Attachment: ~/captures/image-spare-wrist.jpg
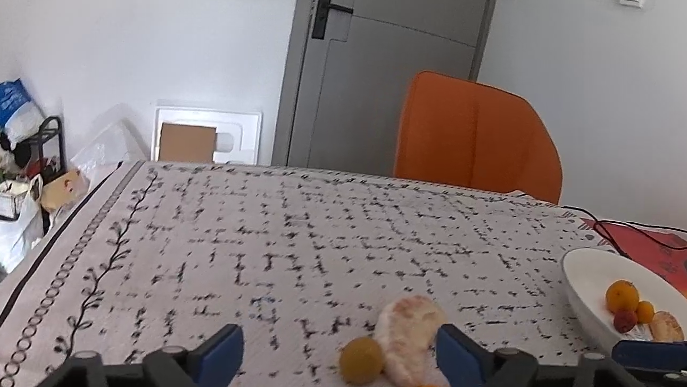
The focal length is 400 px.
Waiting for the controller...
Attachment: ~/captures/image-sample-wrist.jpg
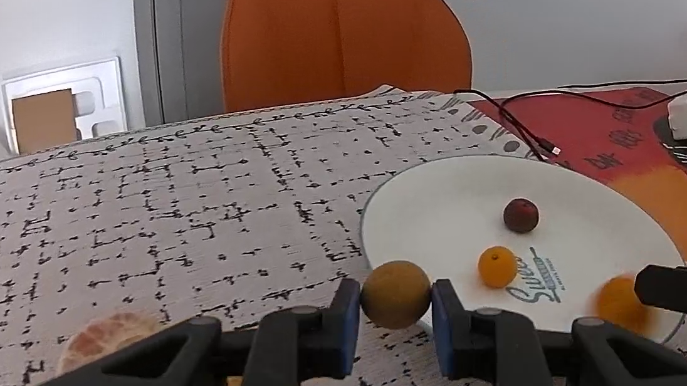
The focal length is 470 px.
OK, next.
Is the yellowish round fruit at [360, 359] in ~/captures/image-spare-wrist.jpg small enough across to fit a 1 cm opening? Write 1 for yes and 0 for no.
0
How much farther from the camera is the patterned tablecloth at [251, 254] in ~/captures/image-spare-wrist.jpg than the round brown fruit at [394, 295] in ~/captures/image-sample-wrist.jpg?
18.1 cm
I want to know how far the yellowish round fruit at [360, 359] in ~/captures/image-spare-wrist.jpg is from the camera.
22.2 cm
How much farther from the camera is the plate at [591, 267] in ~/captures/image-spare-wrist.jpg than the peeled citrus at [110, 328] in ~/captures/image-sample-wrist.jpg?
17.0 cm
